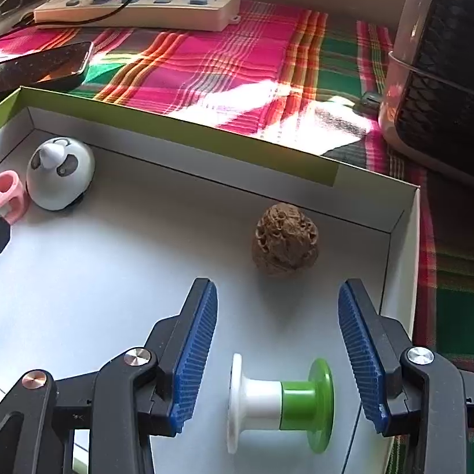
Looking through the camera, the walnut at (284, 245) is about 13.2 cm away.
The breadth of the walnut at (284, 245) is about 2.5 cm.
